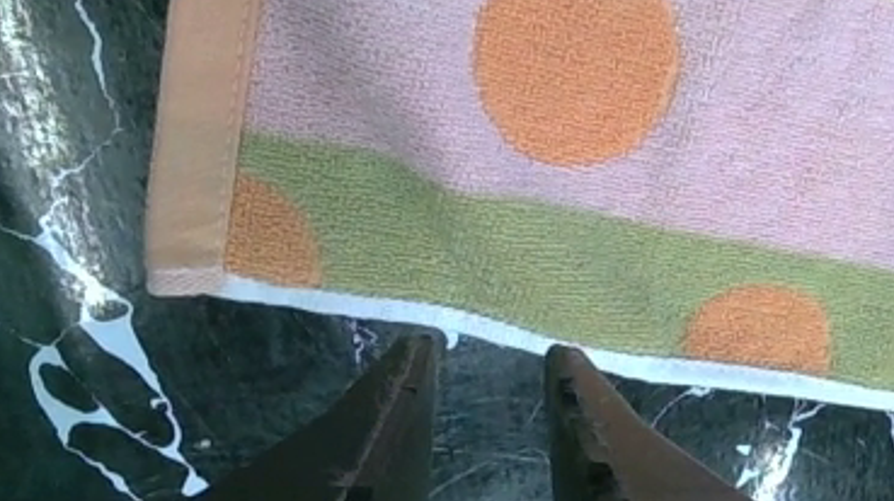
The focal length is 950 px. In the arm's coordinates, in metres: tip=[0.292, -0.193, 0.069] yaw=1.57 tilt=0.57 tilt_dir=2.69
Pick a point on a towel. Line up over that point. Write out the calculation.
Towel: at (769, 22)
Spot straight below the gripper: (416, 239)
Gap right in the picture ≈ 0.076 m
Gap up in the picture ≈ 0.045 m
Picture right, in the arm's axes = (cos(yaw), sin(yaw)) = (cos(1.57), sin(1.57)) = (0.001, 1.000)
Picture up, in the arm's axes = (-sin(yaw), cos(yaw)) = (-1.000, 0.001)
Move = gap right × picture right + gap up × picture up = 0.076 × (0.001, 1.000) + 0.045 × (-1.000, 0.001) = (-0.045, 0.076) m
Target = tip + move = (0.292, -0.193) + (-0.045, 0.076) = (0.247, -0.117) m
Distance to move = √((-0.045)² + 0.076²) = 0.088 m
Lined up before the move (within 0.02 m)? 0.088 ≥ 0.02, so no
